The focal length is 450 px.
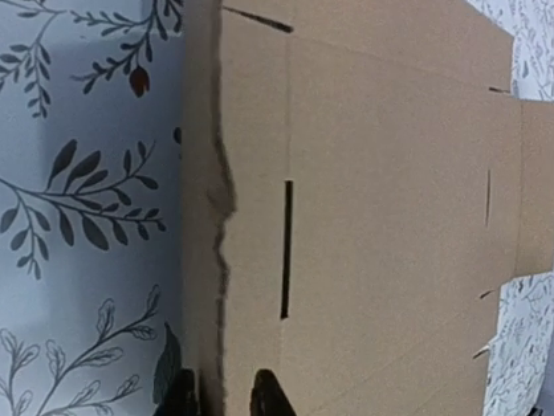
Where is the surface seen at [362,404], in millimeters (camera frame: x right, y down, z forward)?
(54, 122, 260)

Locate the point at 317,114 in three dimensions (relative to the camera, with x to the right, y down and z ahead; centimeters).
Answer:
(1.9, -4.3, 20.6)

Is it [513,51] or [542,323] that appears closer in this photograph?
[513,51]

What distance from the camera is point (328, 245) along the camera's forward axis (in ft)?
0.719

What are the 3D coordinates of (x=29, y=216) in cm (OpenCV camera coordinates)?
(-7.9, 0.4, 13.0)

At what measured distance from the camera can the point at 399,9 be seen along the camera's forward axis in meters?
0.249

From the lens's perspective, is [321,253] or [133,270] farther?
[321,253]

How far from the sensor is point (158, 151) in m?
0.160

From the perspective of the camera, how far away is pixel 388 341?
272 millimetres

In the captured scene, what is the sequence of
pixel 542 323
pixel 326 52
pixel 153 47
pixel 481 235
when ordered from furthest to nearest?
pixel 542 323 → pixel 481 235 → pixel 326 52 → pixel 153 47

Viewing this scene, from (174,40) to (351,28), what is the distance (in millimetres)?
102

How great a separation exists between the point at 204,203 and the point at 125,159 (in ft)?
0.113

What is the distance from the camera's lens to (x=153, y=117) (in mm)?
157

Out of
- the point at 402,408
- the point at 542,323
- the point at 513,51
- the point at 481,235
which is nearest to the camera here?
the point at 402,408

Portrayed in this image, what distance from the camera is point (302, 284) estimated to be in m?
0.210

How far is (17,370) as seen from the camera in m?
0.130

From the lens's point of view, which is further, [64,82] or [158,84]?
[158,84]

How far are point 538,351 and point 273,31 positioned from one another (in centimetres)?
66.9

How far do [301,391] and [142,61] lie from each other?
0.562 ft

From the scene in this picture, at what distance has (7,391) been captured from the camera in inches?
5.02

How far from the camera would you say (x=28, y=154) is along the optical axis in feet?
0.419

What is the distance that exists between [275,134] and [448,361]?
0.872 ft

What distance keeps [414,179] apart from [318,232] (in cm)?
9.0
